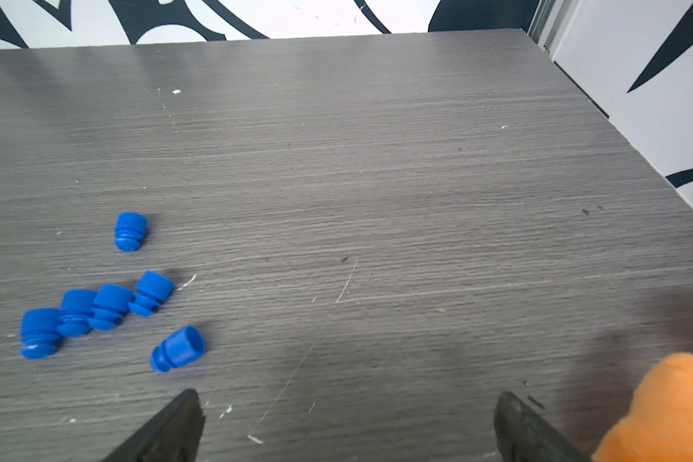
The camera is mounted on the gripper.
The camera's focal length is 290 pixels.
Centering the claw on the orange plush toy at (677, 426) means moving it 10.3 cm right and 0.5 cm down.
